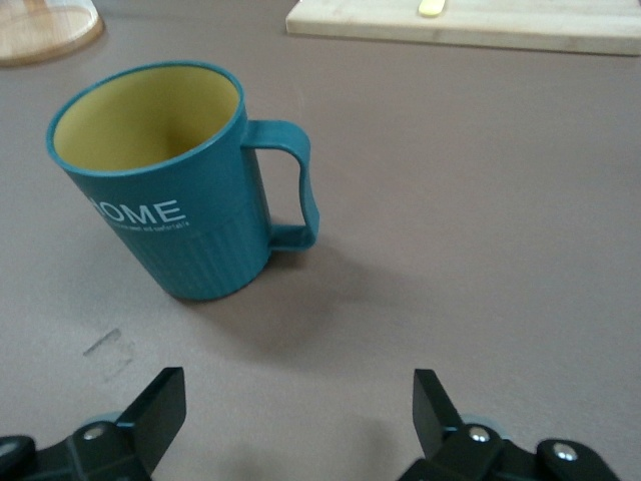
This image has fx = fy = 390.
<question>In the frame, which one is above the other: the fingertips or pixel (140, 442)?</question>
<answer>the fingertips</answer>
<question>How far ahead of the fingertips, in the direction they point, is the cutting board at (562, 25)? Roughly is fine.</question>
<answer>approximately 20 centimetres</answer>
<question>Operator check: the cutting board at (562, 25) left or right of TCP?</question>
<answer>right</answer>
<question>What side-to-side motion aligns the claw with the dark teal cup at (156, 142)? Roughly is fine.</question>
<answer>left: 8 centimetres</answer>
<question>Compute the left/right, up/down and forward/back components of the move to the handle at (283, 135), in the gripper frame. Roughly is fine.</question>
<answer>left: 1 centimetre, then up: 11 centimetres, then forward: 1 centimetre</answer>
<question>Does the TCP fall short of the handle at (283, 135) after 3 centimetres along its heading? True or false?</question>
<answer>false</answer>
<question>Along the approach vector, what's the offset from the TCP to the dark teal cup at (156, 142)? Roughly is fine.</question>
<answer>approximately 6 centimetres</answer>
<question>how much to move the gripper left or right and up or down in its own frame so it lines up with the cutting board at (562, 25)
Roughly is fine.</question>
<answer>right: 22 centimetres, then up: 24 centimetres</answer>
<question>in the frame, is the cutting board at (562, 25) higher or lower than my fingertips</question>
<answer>higher</answer>
